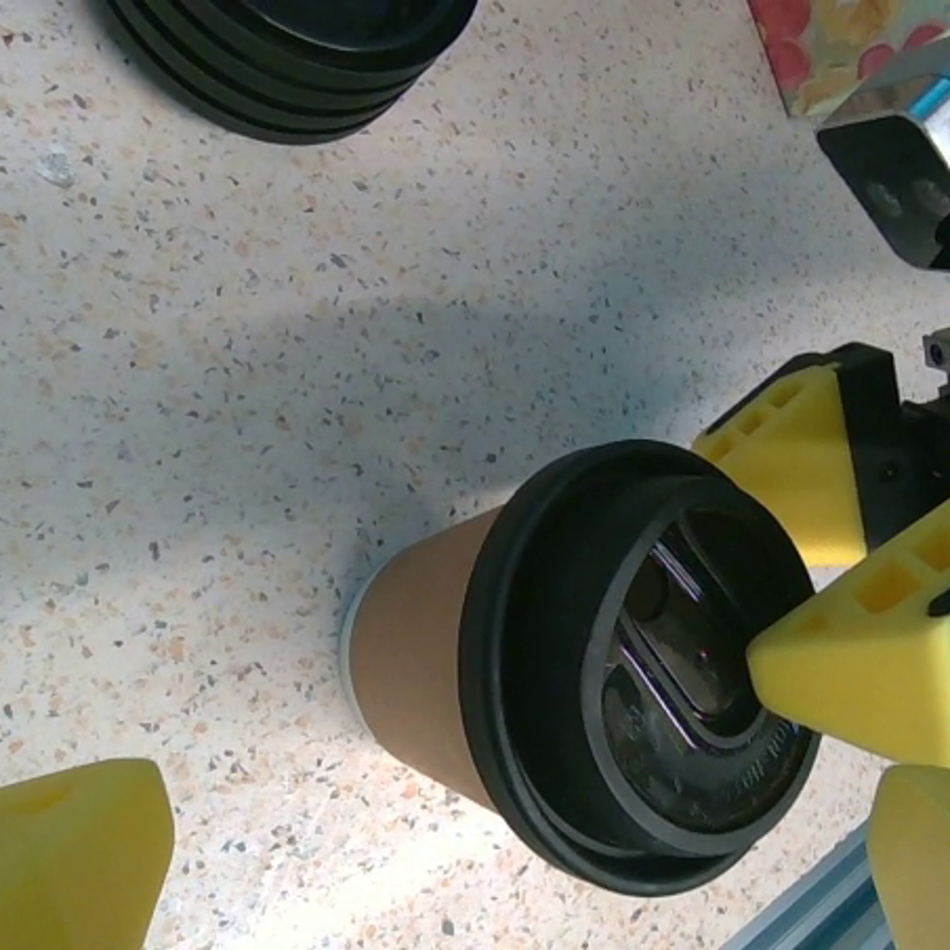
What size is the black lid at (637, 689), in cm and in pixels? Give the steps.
Physical size ≈ 8.6 cm
Edges: (627, 442), (646, 893)
Size in the image = √((646 − 627)² + (893 − 442)²) = 451 px
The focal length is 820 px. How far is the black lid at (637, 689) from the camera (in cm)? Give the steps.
Depth = focal length × physical size ÷ size in the image = 820 × 8.6 ÷ 451 = 15.6 cm
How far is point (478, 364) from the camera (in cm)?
26.0
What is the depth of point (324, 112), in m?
0.20
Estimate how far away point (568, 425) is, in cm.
27.9
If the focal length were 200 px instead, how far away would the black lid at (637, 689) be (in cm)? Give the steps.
Depth = focal length × physical size ÷ size in the image = 200 × 8.6 ÷ 451 = 3.8 cm
